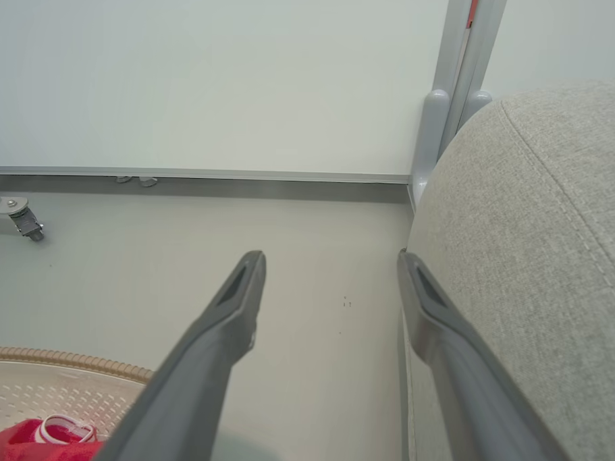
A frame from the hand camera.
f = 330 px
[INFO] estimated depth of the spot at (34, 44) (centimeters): 52.8
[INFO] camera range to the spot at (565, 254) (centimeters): 14.0
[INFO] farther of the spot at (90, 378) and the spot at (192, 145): spot at (192, 145)
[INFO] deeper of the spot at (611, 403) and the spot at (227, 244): spot at (227, 244)
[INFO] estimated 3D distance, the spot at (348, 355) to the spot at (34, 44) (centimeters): 68.6
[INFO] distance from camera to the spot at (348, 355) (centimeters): 43.8
